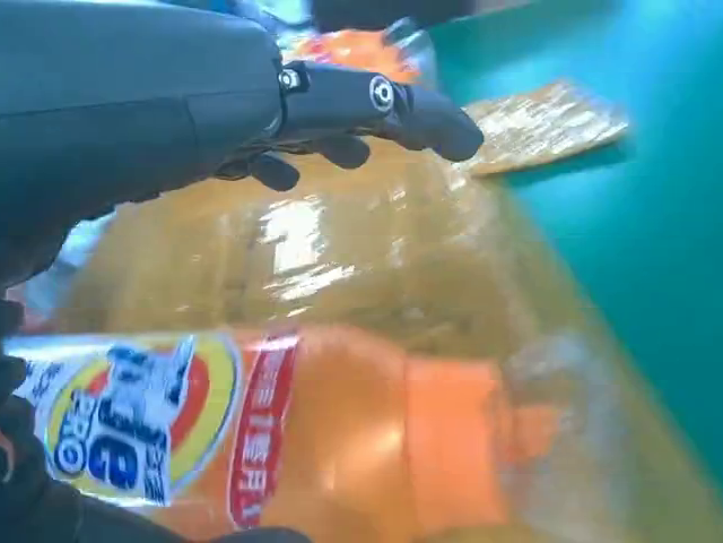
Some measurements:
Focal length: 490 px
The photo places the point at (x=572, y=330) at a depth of 243mm.
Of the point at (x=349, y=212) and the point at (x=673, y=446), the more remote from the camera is the point at (x=349, y=212).
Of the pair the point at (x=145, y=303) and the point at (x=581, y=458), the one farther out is the point at (x=145, y=303).
